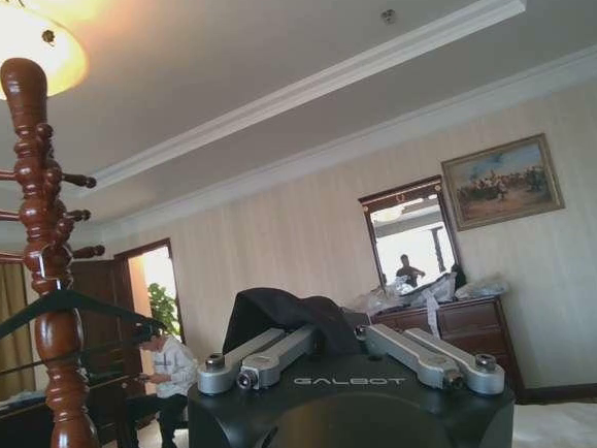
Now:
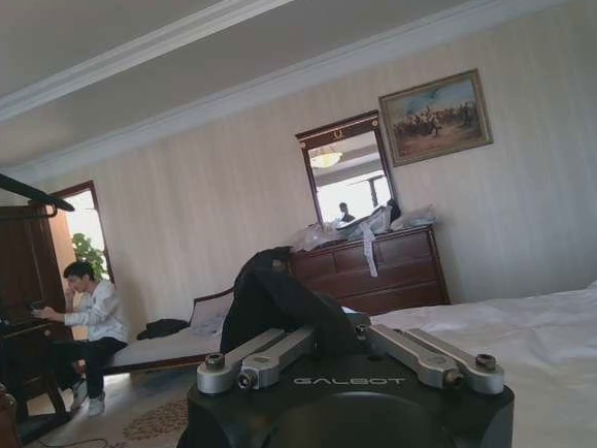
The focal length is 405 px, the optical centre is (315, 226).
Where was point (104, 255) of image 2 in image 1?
[175, 304]
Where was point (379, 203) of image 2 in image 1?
[444, 267]
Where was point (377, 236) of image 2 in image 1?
[442, 305]
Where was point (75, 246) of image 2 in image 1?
[150, 294]
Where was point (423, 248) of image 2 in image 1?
[491, 319]
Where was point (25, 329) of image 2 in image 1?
[106, 382]
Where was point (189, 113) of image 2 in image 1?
[258, 176]
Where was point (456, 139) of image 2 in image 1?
[523, 204]
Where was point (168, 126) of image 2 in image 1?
[238, 188]
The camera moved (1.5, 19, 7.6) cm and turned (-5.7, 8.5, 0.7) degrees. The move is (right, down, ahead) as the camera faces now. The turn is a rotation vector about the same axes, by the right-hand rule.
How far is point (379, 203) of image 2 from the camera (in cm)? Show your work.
In image 1: (444, 267)
Lens distortion: small
With the camera's turn undone = (444, 267) rotated by (5.7, -8.5, -0.7) degrees = (380, 225)
Disparity in y = 225 - 203 = 22 px
Pixels from centre = 225 - 226 = -1 px
Depth = (focal length * move down - pixels from centre * move ahead) / disparity = (405 * 19 - (-1) * 7.6) / 22 = (7695 - (-7.6)) / 22 = 7702.6 / 22 = 350.1 cm
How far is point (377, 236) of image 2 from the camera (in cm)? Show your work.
In image 1: (442, 305)
Lens distortion: small
With the camera's turn undone = (442, 305) rotated by (5.7, -8.5, -0.7) degrees = (378, 261)
Disparity in y = 261 - 236 = 25 px
Pixels from centre = 261 - 226 = 35 px
Depth = (focal length * move down - pixels from centre * move ahead) / disparity = (405 * 19 - 35 * 7.6) / 25 = (7695 - 266) / 25 = 7429 / 25 = 297.2 cm
